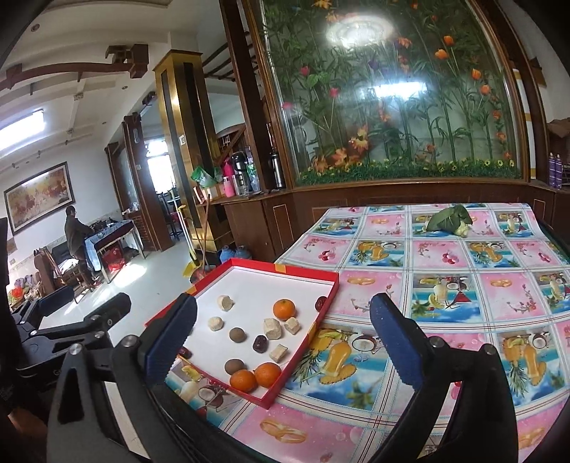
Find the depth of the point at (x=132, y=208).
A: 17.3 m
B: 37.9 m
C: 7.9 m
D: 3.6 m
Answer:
D
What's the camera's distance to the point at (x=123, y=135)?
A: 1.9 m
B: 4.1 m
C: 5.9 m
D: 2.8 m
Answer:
D
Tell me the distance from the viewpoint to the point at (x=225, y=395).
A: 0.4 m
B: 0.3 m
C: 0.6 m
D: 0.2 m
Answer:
D
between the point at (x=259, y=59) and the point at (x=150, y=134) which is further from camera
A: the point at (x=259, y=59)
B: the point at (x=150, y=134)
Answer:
B
